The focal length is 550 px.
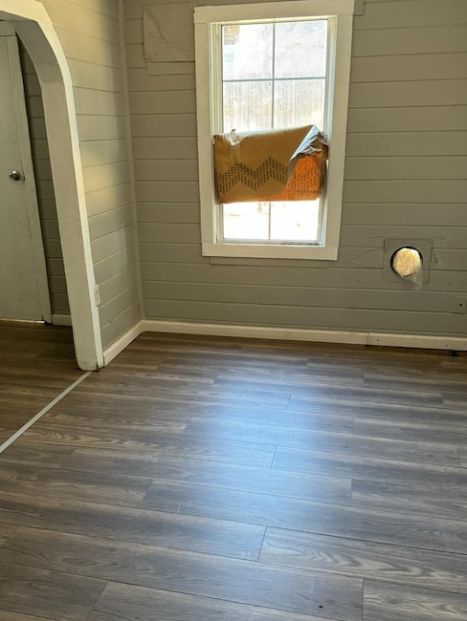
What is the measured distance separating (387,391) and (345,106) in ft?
5.62

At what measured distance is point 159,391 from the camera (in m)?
3.12

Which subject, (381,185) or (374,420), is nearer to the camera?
(374,420)

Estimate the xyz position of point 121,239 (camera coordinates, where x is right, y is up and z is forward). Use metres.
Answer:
(-0.76, 0.48, 3.70)

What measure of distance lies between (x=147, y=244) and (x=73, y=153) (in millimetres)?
1014

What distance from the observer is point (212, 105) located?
141 inches

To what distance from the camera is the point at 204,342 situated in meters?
3.86

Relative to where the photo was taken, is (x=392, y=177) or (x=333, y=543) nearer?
(x=333, y=543)

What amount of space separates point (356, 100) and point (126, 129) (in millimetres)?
1490

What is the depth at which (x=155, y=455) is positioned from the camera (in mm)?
2496

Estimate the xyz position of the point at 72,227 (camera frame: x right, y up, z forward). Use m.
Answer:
(-0.92, 0.47, 3.14)

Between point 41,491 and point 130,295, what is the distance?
1.86 m

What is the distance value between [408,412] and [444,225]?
4.21 ft

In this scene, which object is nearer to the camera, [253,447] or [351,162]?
[253,447]

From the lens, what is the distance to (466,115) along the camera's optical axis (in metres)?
3.28

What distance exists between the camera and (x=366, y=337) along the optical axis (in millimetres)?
3745

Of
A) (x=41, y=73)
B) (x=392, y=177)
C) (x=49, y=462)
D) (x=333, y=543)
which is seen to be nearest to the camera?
(x=333, y=543)

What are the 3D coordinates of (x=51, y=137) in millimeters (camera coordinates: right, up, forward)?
(-985, 934, 3004)

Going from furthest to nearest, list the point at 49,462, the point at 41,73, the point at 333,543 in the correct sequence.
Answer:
the point at 41,73
the point at 49,462
the point at 333,543

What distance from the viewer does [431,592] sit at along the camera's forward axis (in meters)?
1.72

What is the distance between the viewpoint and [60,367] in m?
3.46

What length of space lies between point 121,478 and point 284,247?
196cm

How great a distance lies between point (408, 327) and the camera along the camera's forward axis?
368cm
